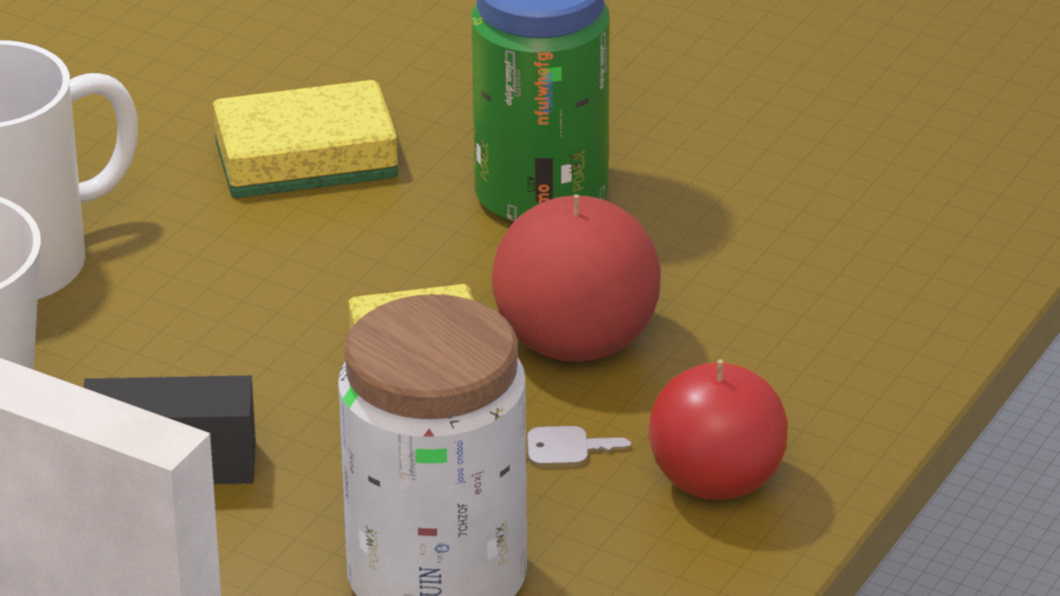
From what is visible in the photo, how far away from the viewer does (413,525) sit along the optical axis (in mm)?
1622

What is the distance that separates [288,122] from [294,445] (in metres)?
0.234

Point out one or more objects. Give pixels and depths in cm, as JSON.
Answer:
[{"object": "jar", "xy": [434, 450], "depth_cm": 159.8}, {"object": "sponge", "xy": [305, 138], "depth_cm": 192.6}]

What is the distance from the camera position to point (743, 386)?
1706mm

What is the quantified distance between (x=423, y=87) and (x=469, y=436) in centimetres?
44.9

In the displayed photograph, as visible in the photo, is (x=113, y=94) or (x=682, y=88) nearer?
(x=113, y=94)

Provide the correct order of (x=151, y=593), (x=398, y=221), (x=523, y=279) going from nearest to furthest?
(x=151, y=593), (x=523, y=279), (x=398, y=221)

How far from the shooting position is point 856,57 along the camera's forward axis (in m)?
2.034

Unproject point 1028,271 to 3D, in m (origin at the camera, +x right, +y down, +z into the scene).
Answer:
(0.242, -0.013, 1.874)

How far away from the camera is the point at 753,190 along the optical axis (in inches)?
76.09

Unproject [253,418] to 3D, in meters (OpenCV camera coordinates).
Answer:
(-0.126, 0.055, 1.754)

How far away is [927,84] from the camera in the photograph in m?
2.012

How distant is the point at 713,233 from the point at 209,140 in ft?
0.881

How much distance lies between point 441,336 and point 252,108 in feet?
1.201

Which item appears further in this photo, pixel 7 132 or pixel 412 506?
pixel 7 132

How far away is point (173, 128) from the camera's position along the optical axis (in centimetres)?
198.2

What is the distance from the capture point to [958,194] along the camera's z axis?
192.8 centimetres

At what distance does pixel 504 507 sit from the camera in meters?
1.633
